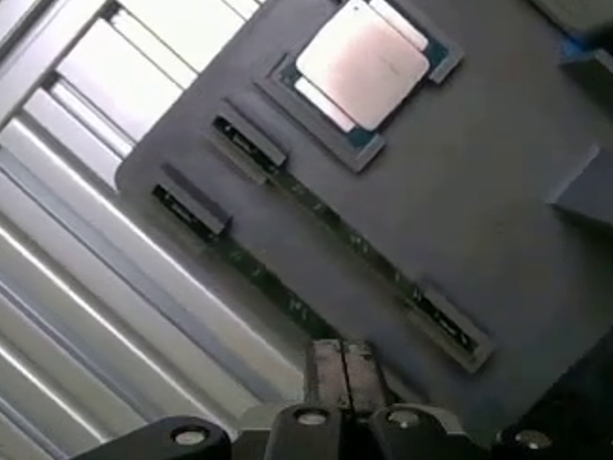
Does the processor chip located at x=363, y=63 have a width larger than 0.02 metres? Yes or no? Yes.
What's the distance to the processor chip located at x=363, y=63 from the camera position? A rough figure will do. Around 0.29 metres.
